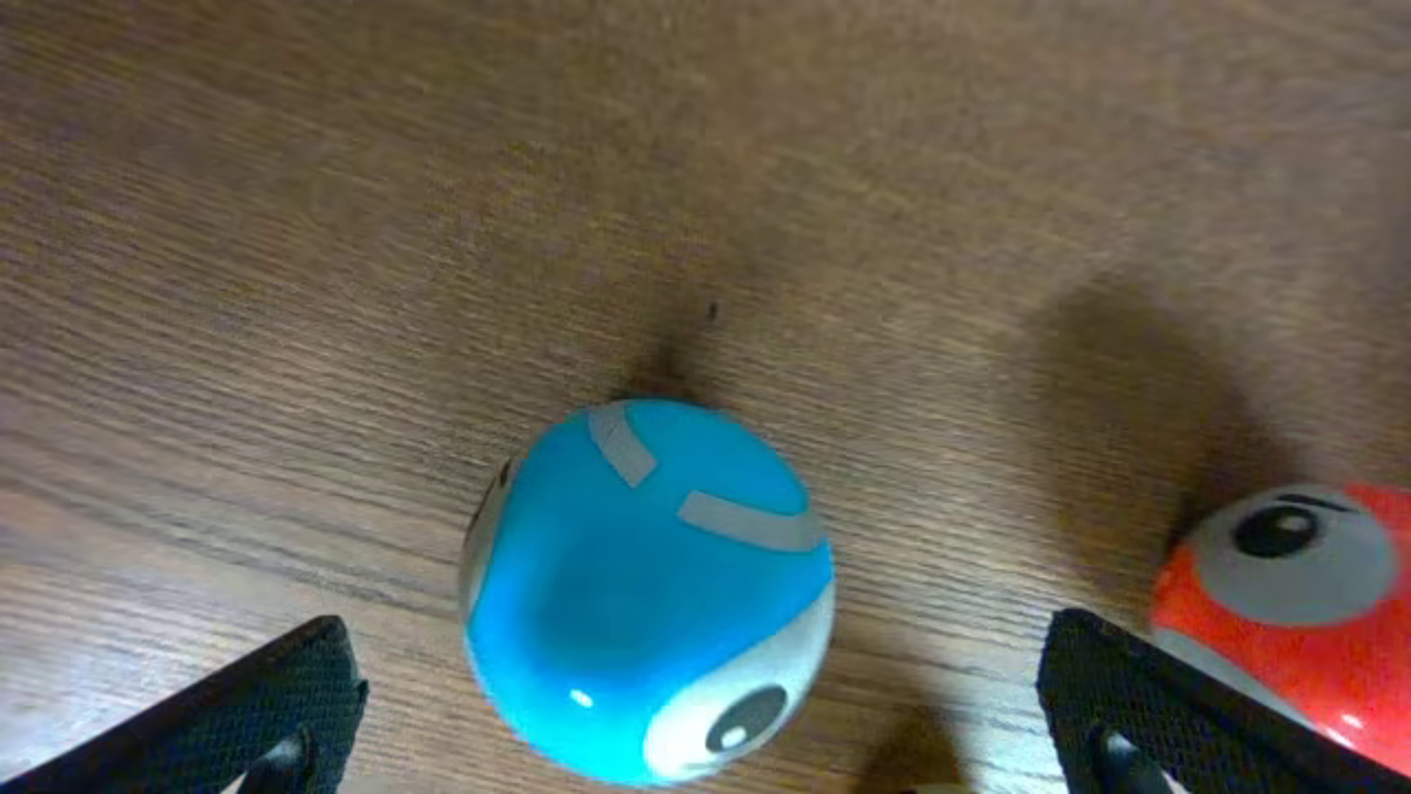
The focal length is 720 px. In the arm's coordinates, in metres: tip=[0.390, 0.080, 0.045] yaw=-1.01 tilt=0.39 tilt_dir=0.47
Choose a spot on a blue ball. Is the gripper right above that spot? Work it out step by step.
Blue ball: at (649, 554)
Spot straight below the gripper: (700, 651)
Gap right in the image ≈ -0.007 m
Gap up in the image ≈ 0.011 m
Image right, in the arm's axes = (cos(yaw), sin(yaw)) = (cos(-1.01), sin(-1.01)) = (0.532, -0.847)
Image up, in the arm's axes = (-sin(yaw), cos(yaw)) = (0.847, 0.532)
Move = gap right · image right + gap up · image up = -0.007 · (0.532, -0.847) + 0.011 · (0.847, 0.532) = (0.006, 0.012) m
Target = tip + move = (0.390, 0.080) + (0.006, 0.012) = (0.396, 0.092) m
Length of the move = √(0.006² + 0.012²) = 0.013 m
Lined up (within 0.02 m)? 0.013 < 0.02, so yes
